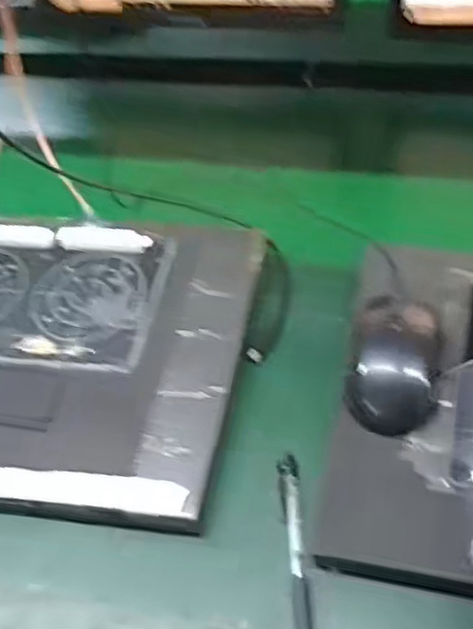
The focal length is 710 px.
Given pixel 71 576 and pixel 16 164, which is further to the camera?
pixel 16 164

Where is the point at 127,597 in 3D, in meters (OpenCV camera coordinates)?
(-0.067, 0.178, 0.449)

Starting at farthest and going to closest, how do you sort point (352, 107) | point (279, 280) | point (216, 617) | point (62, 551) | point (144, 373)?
point (352, 107), point (279, 280), point (144, 373), point (62, 551), point (216, 617)

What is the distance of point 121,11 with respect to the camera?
2.667ft

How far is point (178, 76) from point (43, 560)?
57.8cm

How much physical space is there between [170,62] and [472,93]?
0.349 metres

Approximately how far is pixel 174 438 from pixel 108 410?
56mm

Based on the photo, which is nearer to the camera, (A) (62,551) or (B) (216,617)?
(B) (216,617)

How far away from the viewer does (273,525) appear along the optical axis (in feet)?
1.523

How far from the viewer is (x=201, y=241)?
59.9 centimetres

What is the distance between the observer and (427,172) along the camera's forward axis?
0.843 m

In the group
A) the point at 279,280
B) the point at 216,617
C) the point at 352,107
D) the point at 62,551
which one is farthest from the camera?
the point at 352,107

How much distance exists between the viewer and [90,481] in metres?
0.484

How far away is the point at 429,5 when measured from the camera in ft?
2.364

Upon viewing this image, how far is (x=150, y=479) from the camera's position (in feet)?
1.565

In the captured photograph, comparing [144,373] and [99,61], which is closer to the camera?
[144,373]

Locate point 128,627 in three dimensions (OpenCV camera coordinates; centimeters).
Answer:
(-6.5, 19.2, 43.8)

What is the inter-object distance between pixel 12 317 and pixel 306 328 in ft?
0.774

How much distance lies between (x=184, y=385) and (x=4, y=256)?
21.8 centimetres

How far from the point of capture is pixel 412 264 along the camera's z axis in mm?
550

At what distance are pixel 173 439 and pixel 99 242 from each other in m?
0.201

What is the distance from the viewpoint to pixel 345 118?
81.8 cm

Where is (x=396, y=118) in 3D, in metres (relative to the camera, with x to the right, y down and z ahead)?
(0.187, -0.228, 0.815)
